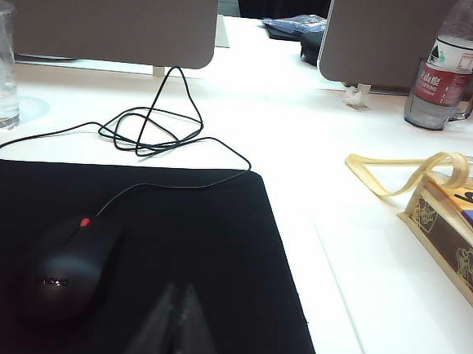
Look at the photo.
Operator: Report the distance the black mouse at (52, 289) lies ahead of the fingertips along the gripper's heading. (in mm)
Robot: The approach depth from the fingertips to the black mouse at (52, 289) is about 97 mm.
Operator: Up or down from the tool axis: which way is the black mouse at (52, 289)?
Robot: For pointing at the black mouse at (52, 289), the required vertical shift in the end effector's frame is down.
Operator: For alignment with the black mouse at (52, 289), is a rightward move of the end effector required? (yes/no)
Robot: no
